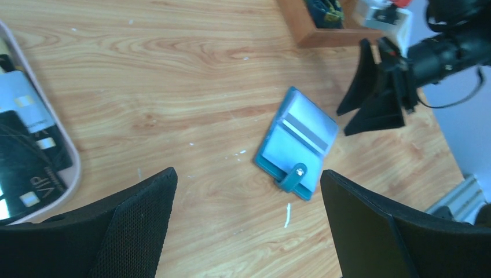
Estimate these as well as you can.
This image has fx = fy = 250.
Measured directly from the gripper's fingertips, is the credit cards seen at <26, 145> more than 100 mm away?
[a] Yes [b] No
a

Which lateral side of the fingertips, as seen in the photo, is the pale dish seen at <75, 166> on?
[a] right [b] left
b

